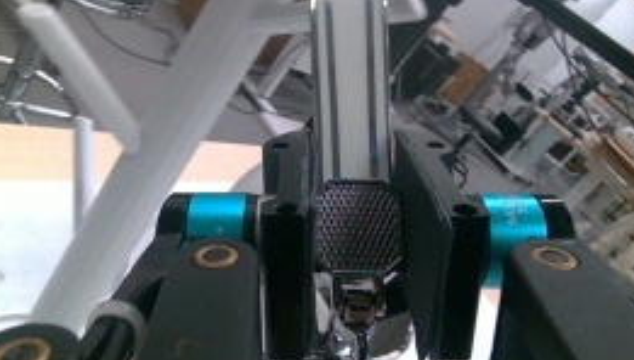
Which is farther away in this picture, the spot at pixel 368,30 or the spot at pixel 83,1?
A) the spot at pixel 83,1
B) the spot at pixel 368,30
A

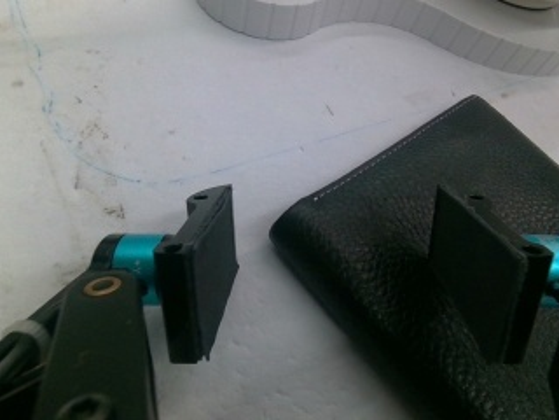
Which is farther away in this picture, the spot at pixel 110,48 or the spot at pixel 297,293?
A) the spot at pixel 110,48
B) the spot at pixel 297,293
A

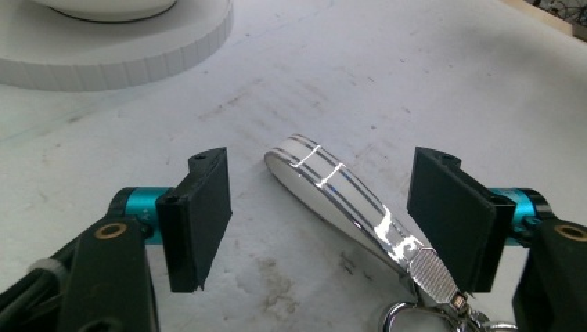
Which is farther away in this picture, the spot at pixel 352,266 or the spot at pixel 546,97?
A) the spot at pixel 352,266
B) the spot at pixel 546,97
B

